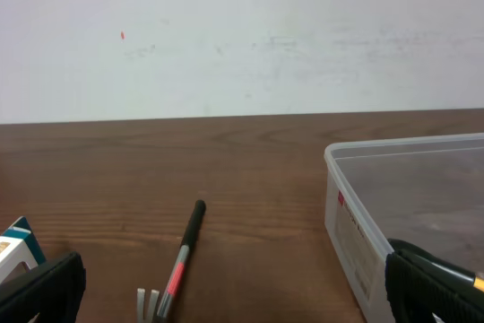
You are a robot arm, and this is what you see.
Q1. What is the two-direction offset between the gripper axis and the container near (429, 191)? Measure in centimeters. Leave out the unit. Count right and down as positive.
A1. [22.0, 10.8]

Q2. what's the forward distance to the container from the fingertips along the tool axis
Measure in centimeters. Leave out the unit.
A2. 21.9

